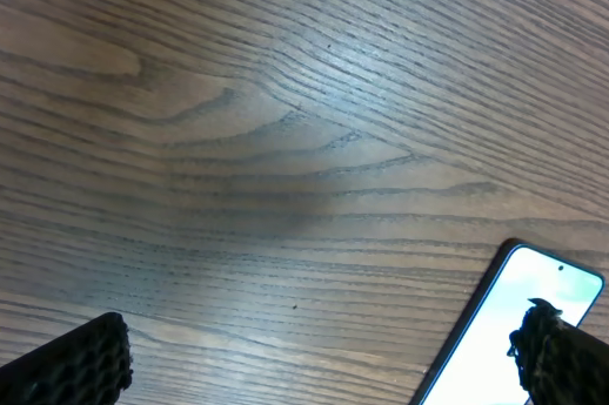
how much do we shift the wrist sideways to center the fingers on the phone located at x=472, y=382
10.1 cm right
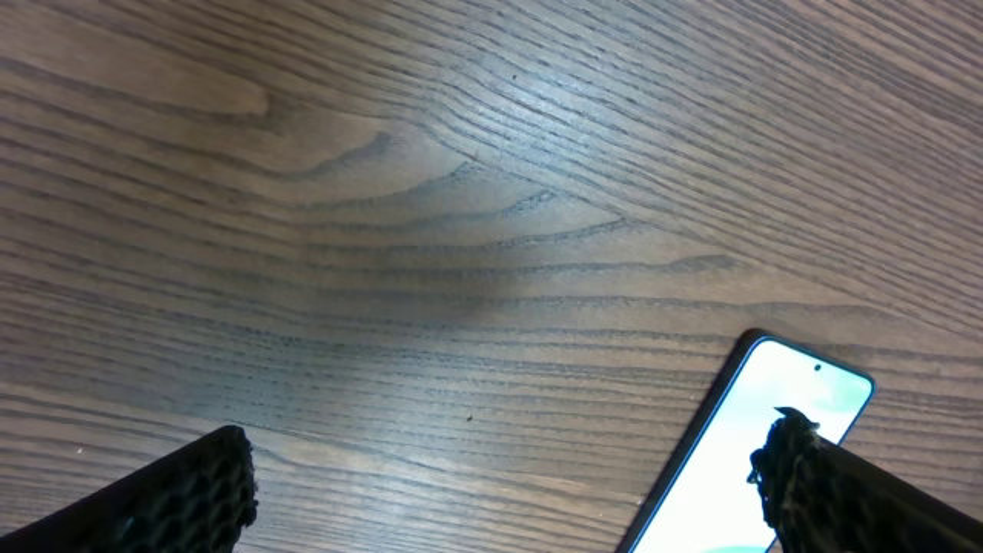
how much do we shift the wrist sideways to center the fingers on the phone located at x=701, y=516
10.1 cm right
